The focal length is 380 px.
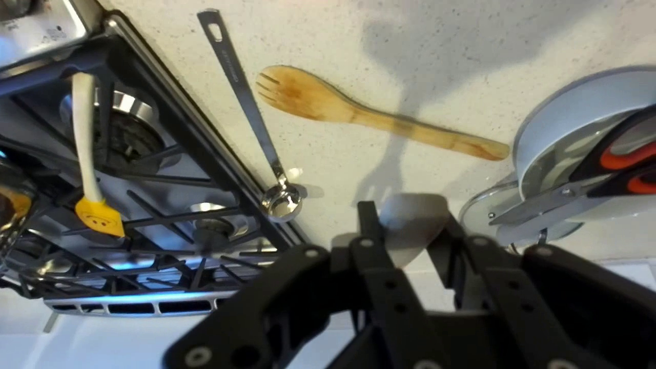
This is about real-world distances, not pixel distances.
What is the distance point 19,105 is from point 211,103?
0.193 m

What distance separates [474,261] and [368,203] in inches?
2.14

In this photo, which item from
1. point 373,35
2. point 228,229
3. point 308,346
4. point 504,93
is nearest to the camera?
point 373,35

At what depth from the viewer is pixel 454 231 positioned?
14.1 centimetres

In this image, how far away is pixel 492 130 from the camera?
42.7 cm

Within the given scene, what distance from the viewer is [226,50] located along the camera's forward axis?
368 millimetres

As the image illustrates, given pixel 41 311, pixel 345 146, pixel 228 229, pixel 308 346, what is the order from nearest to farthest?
pixel 345 146 → pixel 228 229 → pixel 308 346 → pixel 41 311

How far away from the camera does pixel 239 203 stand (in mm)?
530

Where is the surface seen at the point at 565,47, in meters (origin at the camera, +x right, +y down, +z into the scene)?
(0.210, -0.124, 0.338)

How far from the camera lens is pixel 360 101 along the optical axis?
409 millimetres

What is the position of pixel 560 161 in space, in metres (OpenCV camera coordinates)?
(0.226, -0.024, 0.371)

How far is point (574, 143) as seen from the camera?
1.142 feet

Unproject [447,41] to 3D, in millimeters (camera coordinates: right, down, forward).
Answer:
(106, -131, 341)

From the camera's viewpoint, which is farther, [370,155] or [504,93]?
[370,155]

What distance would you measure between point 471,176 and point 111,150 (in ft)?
1.483

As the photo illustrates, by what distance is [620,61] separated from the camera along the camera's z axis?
34.3cm

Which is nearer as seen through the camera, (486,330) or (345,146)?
(486,330)

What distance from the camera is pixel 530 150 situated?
15.06 inches

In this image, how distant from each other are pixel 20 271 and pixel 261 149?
2.451 ft

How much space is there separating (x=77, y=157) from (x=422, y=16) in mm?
433

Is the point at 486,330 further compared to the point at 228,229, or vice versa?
the point at 228,229

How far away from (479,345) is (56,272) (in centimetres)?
100.1

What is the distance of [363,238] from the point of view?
13.0 cm
